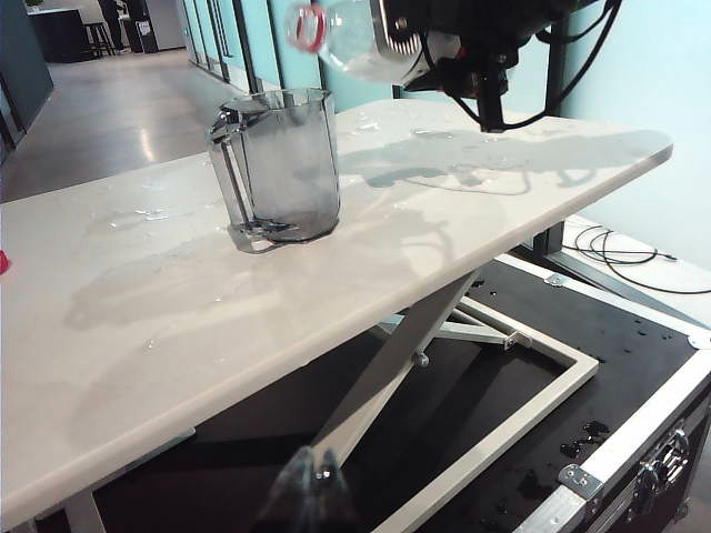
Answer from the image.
Pixel (583, 342) is farther from the camera than the table at (168, 334) by 472 mm.
Between the bottle at (346, 33) and the black metal-edged case at (622, 445), the nearer to the camera turns out to be the bottle.
Pixel (678, 267) lies at roughly 1738 mm from the camera.
The depth of pixel (474, 429) exceeds that of pixel (50, 418) by 378 mm.
Pixel (110, 393) sits 257 mm from the camera.
Pixel (83, 57) has a depth from the camera of 6978 mm.
Along the camera's viewing axis, pixel (512, 52) is 382 mm out.
